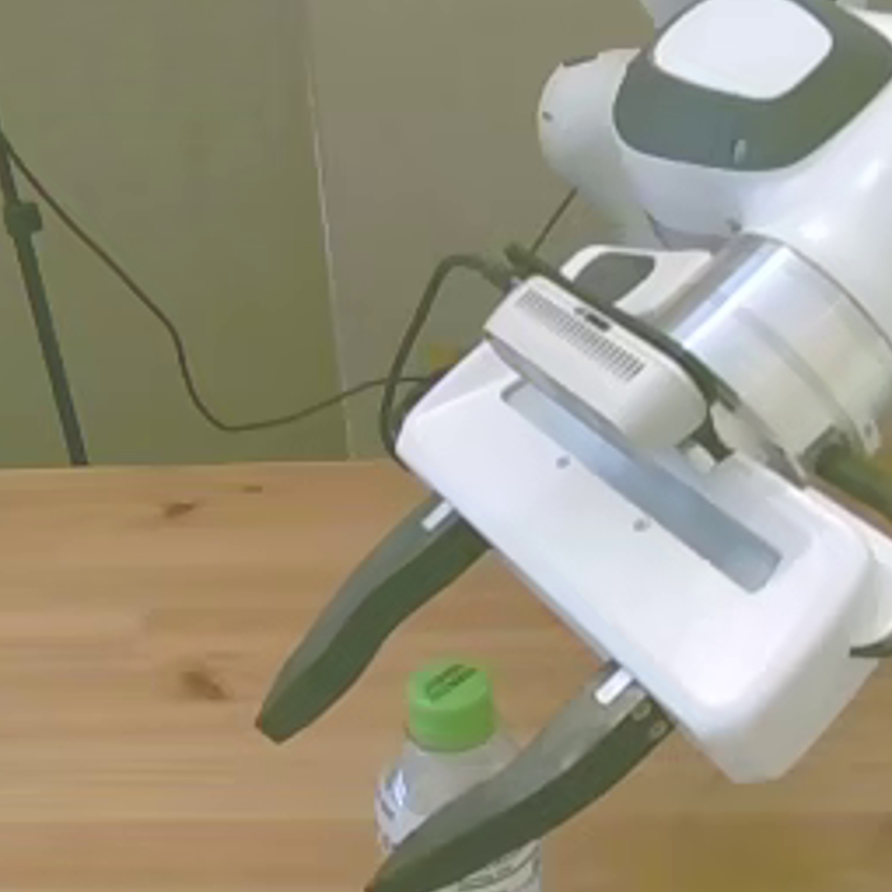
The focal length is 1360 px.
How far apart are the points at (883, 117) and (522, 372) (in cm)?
14.4
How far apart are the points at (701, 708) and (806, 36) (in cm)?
22.8
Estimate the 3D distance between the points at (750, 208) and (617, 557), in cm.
12.9
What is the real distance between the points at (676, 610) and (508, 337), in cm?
14.5
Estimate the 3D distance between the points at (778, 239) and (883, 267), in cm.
3.3
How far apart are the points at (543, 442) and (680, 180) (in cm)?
10.5
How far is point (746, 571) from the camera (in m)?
0.382
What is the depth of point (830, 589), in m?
0.365
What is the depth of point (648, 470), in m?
0.425
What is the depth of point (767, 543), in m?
0.387
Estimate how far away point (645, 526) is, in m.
0.409
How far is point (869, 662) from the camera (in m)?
0.381
